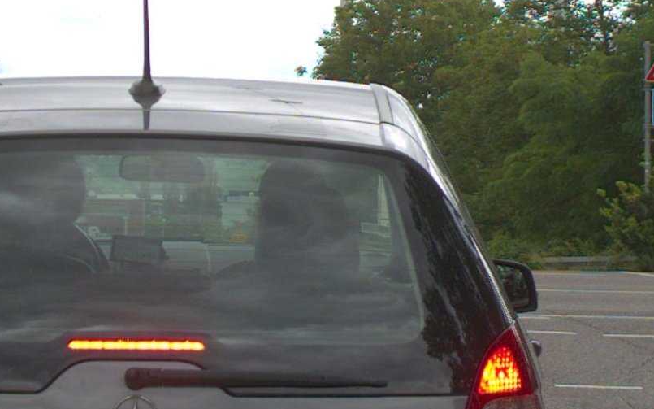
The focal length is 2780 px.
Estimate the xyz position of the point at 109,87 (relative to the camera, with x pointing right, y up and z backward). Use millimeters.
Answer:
(-462, 247, -5889)

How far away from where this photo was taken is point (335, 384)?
523 centimetres

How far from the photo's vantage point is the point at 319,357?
5.48 m

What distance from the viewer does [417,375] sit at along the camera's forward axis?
523cm

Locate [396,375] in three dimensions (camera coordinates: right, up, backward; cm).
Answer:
(13, -32, -526)

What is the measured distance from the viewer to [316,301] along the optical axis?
5.26 metres

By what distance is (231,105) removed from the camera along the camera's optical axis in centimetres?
572

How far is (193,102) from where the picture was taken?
18.2 feet

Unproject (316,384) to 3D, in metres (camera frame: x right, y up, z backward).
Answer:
(-0.02, -0.34, -5.26)

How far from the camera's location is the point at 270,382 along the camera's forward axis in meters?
5.18

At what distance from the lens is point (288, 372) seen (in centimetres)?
515

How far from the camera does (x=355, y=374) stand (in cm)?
526

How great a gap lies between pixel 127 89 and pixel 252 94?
51cm
